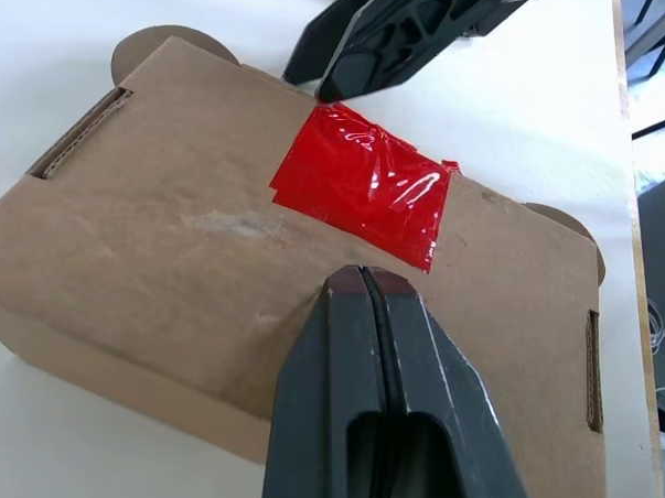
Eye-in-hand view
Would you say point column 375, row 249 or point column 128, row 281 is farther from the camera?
Point column 375, row 249 lies farther out.
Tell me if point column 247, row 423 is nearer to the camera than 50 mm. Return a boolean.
False
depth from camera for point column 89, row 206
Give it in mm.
It's about 94 mm away.
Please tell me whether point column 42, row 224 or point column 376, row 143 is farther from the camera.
The more distant is point column 376, row 143.
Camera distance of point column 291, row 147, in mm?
About 119 mm.
